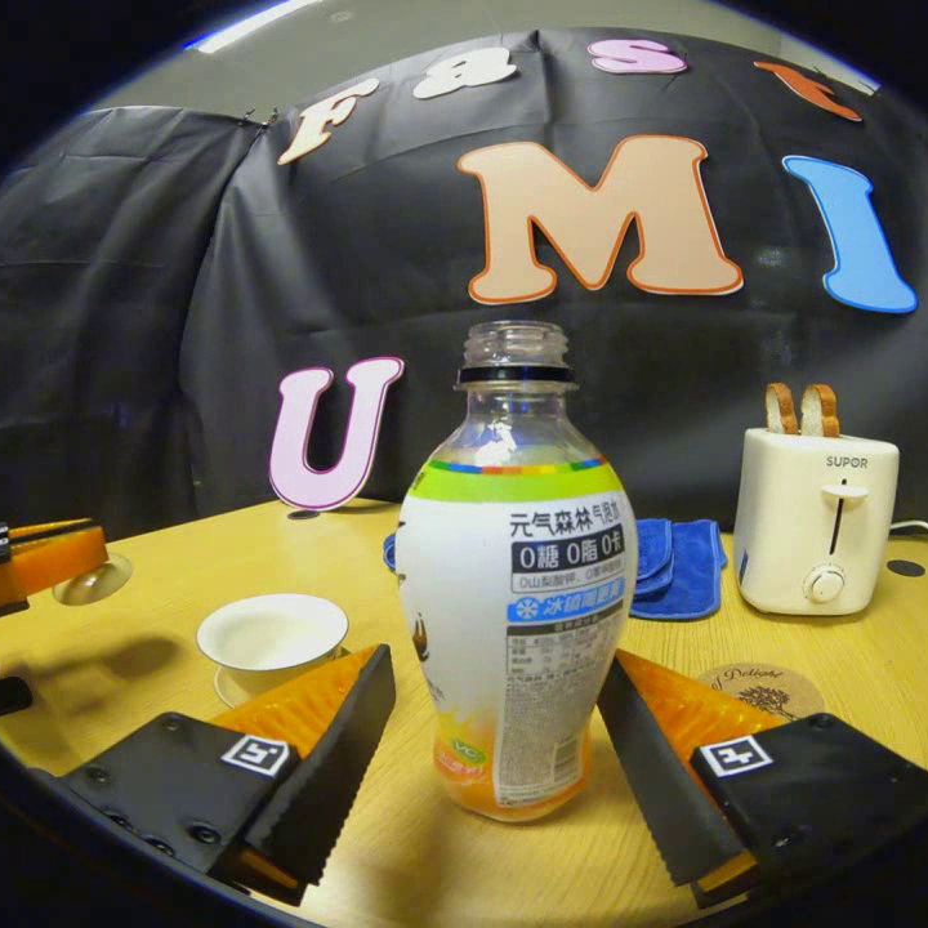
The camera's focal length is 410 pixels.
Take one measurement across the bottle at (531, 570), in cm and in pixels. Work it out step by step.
Real size ≈ 5.8 cm
Edge pixels: (396, 570), (636, 570)
Size in pixels = 636 − 396 = 240 px
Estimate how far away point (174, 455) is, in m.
0.76
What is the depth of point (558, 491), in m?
0.09
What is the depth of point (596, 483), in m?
0.09
